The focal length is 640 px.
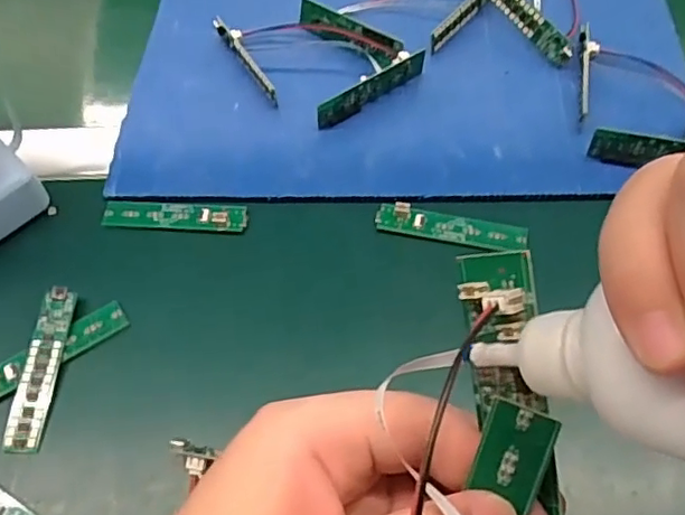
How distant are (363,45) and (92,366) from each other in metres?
0.264

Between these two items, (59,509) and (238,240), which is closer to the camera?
(59,509)

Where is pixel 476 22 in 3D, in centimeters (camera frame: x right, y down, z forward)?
(9.3, -16.4, 44.9)

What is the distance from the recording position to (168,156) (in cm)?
39.6

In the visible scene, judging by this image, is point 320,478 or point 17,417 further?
point 17,417

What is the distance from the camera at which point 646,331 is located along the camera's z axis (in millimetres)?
112

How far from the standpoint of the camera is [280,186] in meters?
0.381

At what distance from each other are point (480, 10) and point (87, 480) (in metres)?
0.384

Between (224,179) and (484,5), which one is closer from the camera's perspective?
(224,179)

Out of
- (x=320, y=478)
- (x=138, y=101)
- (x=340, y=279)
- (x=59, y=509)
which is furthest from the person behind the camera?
(x=138, y=101)

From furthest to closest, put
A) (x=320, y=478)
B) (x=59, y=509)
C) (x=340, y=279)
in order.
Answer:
(x=340, y=279)
(x=59, y=509)
(x=320, y=478)

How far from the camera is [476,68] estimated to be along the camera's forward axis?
0.429 m

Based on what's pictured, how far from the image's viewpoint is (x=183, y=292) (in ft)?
1.165

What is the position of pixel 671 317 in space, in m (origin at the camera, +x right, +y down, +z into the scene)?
(0.056, 0.010, 0.109)

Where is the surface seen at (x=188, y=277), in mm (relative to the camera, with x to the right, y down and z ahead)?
(-86, 11, 360)

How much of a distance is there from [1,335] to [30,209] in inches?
2.88

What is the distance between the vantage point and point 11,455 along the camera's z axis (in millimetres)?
312

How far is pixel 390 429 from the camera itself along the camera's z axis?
16.8cm

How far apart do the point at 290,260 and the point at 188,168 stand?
8.9cm

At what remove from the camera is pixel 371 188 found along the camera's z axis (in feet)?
1.245

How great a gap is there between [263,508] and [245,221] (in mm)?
236

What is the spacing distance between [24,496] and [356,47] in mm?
328

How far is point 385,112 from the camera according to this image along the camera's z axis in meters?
0.411
